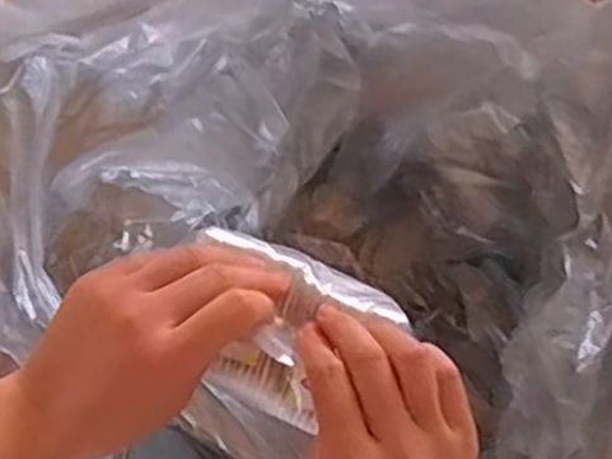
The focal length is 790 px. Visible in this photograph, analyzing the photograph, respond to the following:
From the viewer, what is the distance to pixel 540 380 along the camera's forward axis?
0.45m

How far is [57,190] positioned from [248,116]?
14.6 cm

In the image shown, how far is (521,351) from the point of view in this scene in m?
0.46

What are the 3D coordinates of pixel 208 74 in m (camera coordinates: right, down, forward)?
(-0.066, -0.098, 0.518)

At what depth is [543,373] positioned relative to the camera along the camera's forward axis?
1.469 ft

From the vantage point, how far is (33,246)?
0.54 m

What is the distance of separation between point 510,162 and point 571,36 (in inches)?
3.40

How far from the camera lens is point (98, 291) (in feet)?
1.13

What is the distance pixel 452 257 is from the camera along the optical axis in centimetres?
59.7

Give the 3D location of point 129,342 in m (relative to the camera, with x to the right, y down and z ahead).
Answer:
(-0.077, 0.049, 0.331)

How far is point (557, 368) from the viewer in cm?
44.6

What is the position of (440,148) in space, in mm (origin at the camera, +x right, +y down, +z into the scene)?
(89, -53, 568)

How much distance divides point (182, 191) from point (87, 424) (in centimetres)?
21.2

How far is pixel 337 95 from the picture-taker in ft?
1.89

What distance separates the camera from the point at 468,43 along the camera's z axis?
1.913ft
